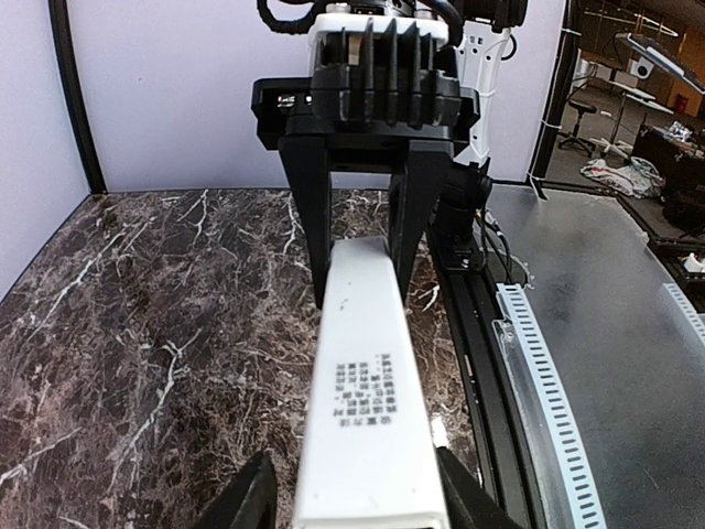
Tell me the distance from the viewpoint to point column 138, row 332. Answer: About 0.432 m.
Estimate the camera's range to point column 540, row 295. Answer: About 0.501 m.
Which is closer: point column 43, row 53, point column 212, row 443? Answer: Point column 212, row 443.
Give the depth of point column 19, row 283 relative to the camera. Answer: About 0.485 m.
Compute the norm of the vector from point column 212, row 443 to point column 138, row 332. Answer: About 0.190 m.
